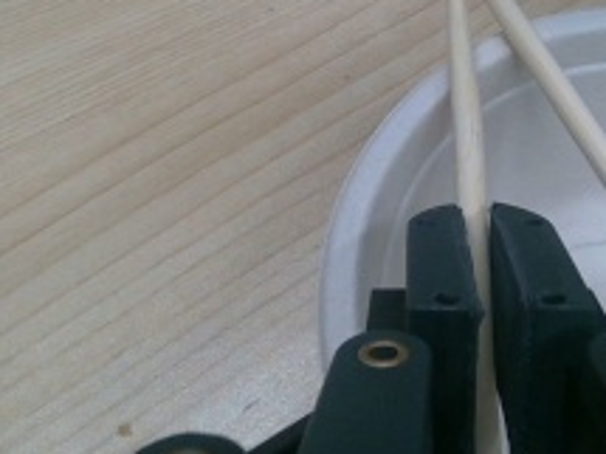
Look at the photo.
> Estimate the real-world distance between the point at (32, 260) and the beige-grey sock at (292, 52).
The camera can't see the beige-grey sock from here.
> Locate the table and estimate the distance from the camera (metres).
(71, 97), 0.195 meters
